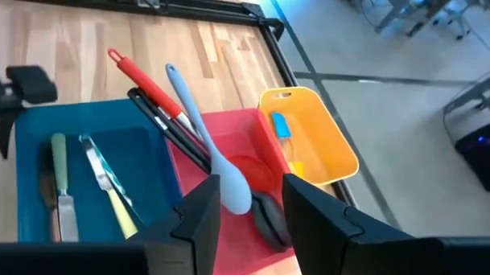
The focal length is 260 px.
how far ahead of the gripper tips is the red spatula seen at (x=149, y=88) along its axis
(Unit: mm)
That'd be 288 mm.
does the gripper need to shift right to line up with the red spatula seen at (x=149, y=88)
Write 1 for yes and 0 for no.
0
